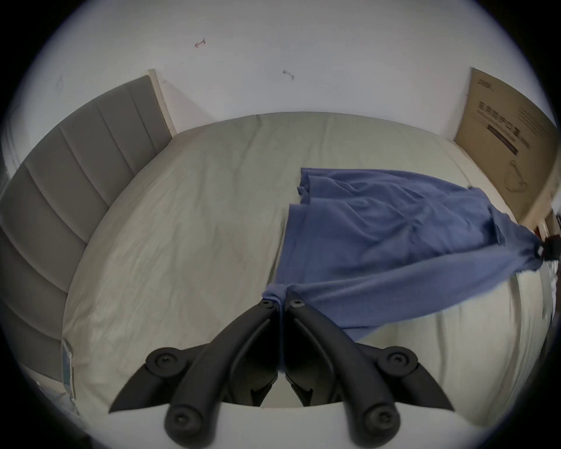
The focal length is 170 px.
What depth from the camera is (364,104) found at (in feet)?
1.715

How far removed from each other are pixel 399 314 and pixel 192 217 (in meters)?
0.323

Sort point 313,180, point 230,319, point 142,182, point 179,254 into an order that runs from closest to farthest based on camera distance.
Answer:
1. point 230,319
2. point 179,254
3. point 313,180
4. point 142,182

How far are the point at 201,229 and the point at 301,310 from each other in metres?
0.209

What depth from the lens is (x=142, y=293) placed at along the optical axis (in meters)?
0.177

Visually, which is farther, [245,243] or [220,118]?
[220,118]

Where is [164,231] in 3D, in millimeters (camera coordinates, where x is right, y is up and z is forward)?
(-202, -11, 245)

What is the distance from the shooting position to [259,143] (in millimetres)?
398

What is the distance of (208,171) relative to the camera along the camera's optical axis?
34.1 cm

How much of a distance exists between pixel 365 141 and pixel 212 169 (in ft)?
1.323

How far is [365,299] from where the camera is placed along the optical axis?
0.140m

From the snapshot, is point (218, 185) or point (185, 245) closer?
point (185, 245)

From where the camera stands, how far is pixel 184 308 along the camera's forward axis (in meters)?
0.165

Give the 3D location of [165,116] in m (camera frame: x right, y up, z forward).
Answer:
(-0.546, 0.515, 0.548)

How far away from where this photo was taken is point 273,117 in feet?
1.785

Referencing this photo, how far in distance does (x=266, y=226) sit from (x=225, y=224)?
0.211 feet

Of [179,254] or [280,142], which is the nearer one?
[179,254]

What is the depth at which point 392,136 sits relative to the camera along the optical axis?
413mm

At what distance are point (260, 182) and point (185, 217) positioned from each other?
148mm

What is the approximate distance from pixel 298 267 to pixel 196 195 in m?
0.236

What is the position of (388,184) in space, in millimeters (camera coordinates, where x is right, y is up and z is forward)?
(182, 70, 239)

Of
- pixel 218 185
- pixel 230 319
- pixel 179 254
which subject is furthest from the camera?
pixel 218 185

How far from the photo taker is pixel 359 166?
0.305m
